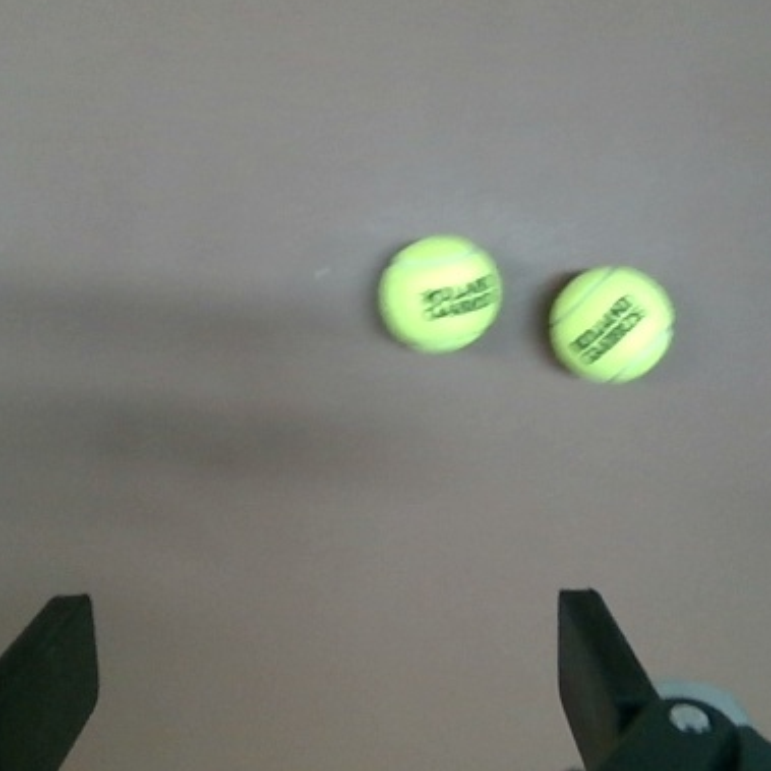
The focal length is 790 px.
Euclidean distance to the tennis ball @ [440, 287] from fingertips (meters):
0.289
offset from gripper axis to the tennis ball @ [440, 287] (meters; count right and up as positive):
(0.048, 0.046)
